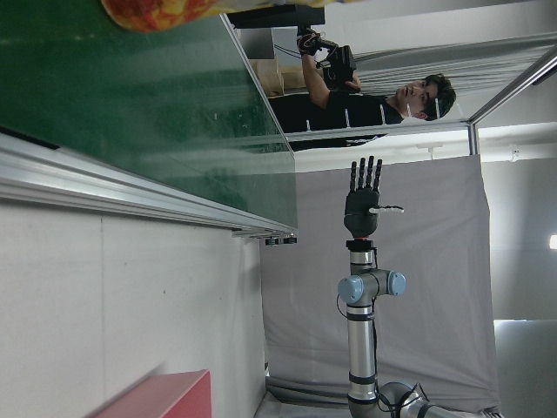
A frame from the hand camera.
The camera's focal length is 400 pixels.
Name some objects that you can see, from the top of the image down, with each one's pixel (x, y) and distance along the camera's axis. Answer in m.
- gray curtain: [438, 335]; 1.630 m
- red box: [182, 394]; 0.593 m

